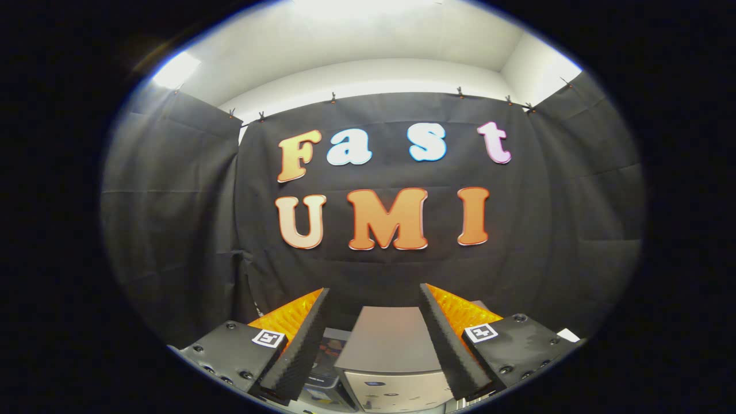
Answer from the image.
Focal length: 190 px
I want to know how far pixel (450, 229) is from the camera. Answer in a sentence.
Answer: The camera sees pixel (450, 229) at a depth of 808 mm.
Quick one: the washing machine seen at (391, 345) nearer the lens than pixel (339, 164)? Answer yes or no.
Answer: yes
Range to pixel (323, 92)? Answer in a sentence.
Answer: The estimated depth of pixel (323, 92) from the camera is 1065 mm.
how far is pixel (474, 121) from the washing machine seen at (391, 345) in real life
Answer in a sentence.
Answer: The segment joining the washing machine seen at (391, 345) and pixel (474, 121) has a length of 1210 mm.
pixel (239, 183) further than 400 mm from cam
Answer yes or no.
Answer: yes
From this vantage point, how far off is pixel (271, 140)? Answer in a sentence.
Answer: The distance from the camera to pixel (271, 140) is 1022 mm.
